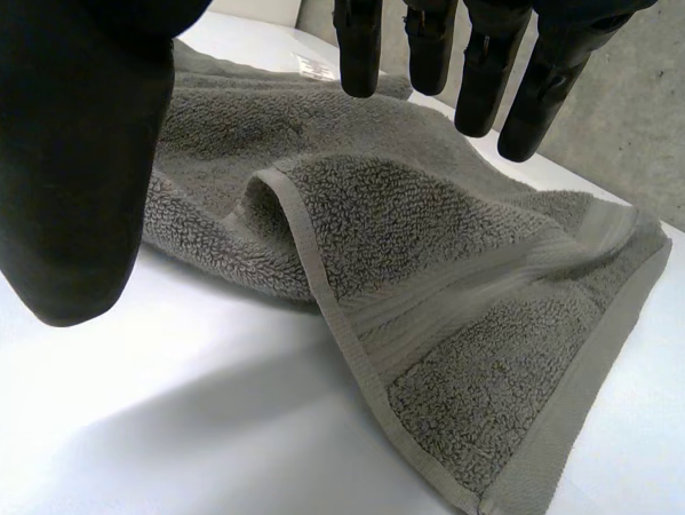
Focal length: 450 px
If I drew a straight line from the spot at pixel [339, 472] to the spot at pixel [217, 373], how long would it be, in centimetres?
about 5.6 centimetres
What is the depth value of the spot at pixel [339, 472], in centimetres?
about 14.9 centimetres
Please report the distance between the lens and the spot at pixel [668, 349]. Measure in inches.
about 11.4 inches
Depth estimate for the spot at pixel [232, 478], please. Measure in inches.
about 5.4 inches
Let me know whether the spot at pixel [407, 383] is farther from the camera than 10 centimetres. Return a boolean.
true
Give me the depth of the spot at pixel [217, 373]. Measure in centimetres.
about 16.6 centimetres
